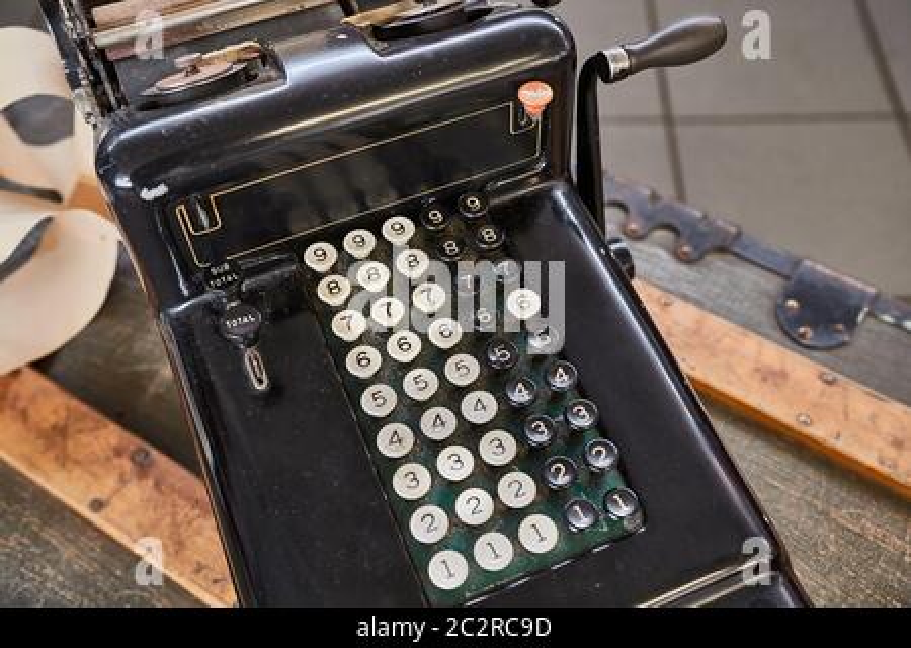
From the viewpoint of this photo, the metal lever located at <624, 67> is 73.8 centimeters away.
